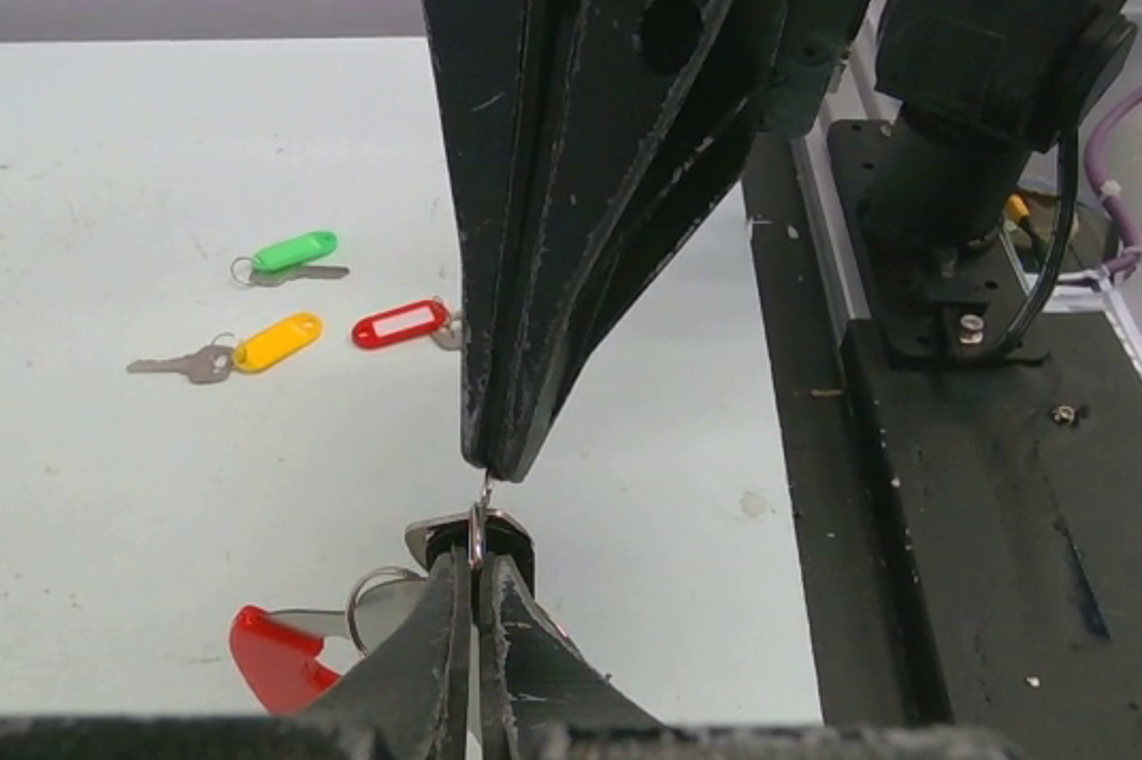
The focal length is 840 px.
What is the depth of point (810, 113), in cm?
15.0
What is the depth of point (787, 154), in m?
0.516
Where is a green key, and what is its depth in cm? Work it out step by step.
Position in the image: (297, 252)
Endpoints: (255, 266), (337, 237)
Apparent size = √((337 − 255)² + (266 − 237)²) = 87 px
Actual size ≈ 4.8 cm
Distance = focal length × actual size / apparent size = 840 × 4.8 / 87 = 46.3 cm
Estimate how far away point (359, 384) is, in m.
0.398
